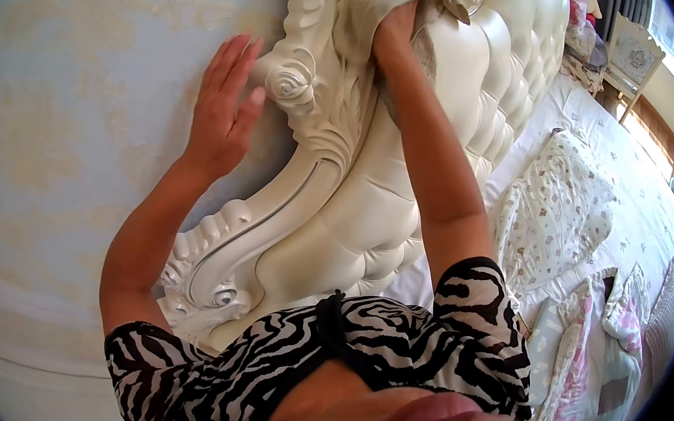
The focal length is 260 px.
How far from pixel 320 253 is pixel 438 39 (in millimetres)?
396

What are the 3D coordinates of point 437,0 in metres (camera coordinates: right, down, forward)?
(0.156, -0.295, 0.257)

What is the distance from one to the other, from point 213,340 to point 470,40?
2.820ft

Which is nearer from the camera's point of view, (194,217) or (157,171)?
(157,171)

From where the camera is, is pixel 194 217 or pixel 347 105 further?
pixel 194 217

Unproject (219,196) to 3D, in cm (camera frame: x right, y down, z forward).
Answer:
(-20.9, -2.3, 42.5)

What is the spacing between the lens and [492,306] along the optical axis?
20.7 centimetres

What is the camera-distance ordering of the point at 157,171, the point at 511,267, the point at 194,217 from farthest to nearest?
1. the point at 511,267
2. the point at 194,217
3. the point at 157,171

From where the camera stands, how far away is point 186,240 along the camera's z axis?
0.353 metres

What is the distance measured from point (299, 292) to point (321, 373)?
328mm

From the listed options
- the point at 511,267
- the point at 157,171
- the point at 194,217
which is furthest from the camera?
the point at 511,267

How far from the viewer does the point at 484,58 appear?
363 millimetres

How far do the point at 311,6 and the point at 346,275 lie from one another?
0.527 metres

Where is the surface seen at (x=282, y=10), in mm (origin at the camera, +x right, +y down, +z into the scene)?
(-62, -245, 240)

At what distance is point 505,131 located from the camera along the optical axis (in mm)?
665

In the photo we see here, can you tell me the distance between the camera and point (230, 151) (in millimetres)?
242

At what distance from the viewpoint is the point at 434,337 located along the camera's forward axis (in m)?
0.214

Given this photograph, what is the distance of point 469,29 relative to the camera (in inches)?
12.20

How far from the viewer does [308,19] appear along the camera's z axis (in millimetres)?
227

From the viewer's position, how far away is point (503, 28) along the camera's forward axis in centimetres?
35.9

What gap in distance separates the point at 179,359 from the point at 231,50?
35.0cm

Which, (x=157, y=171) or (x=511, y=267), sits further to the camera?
(x=511, y=267)

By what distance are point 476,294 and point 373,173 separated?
0.259m
